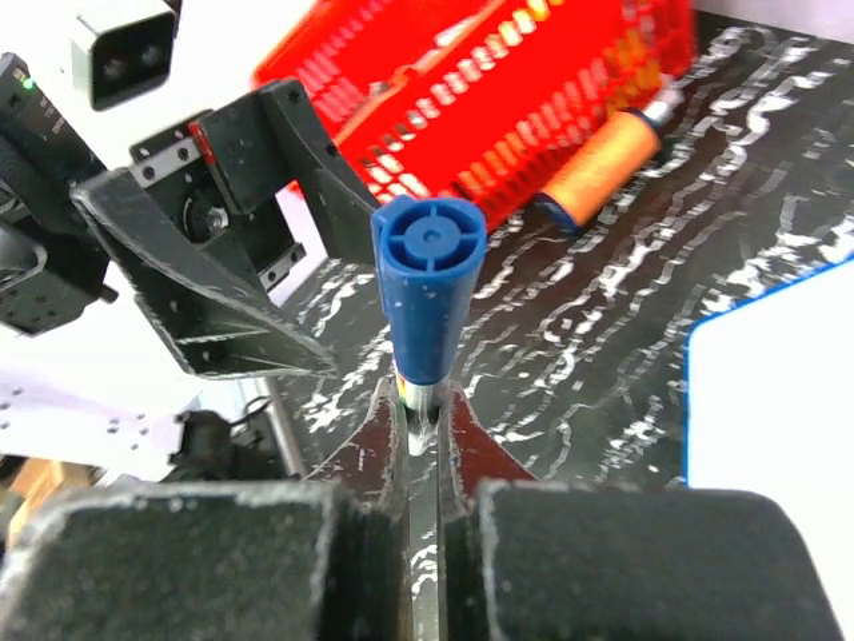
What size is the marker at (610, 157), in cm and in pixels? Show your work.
Physical span ≈ 18.3 cm
Edge pixels: (553, 218), (675, 90)
Apparent span = sqrt((675 - 553)^2 + (218 - 90)^2) = 177 px
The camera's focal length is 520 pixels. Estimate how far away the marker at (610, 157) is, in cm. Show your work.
Depth = focal length * physical span / apparent span = 520 * 18.3 / 177 = 53.8 cm
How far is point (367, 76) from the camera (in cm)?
71.9
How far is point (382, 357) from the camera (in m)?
0.66
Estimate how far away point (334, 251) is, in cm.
31.0
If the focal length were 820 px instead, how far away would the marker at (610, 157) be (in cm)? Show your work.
Depth = focal length * physical span / apparent span = 820 * 18.3 / 177 = 84.8 cm
